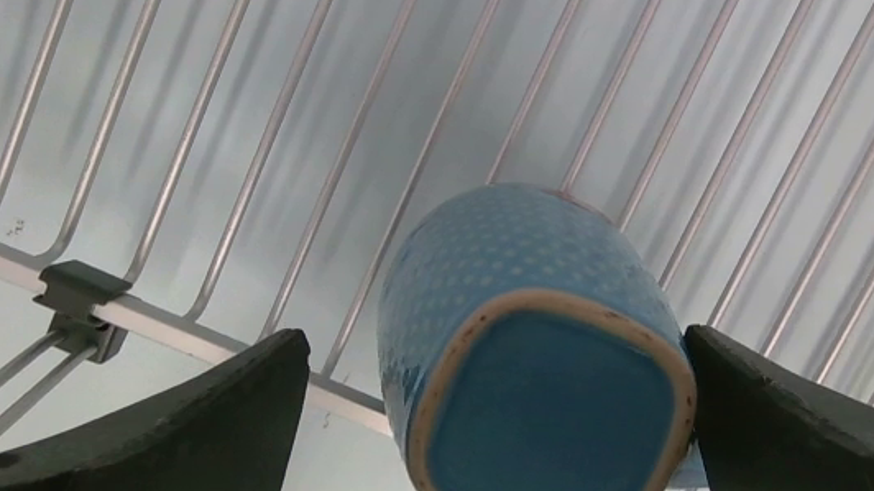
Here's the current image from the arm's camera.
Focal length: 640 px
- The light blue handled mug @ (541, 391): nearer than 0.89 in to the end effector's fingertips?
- No
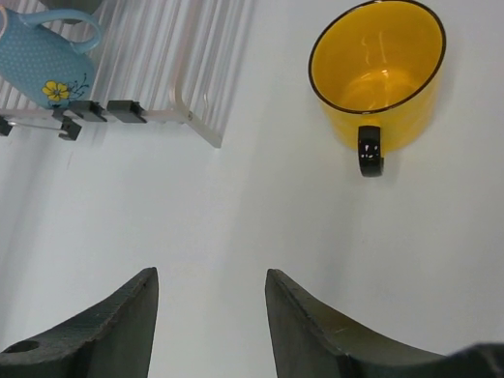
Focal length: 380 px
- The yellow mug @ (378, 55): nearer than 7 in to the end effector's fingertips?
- No
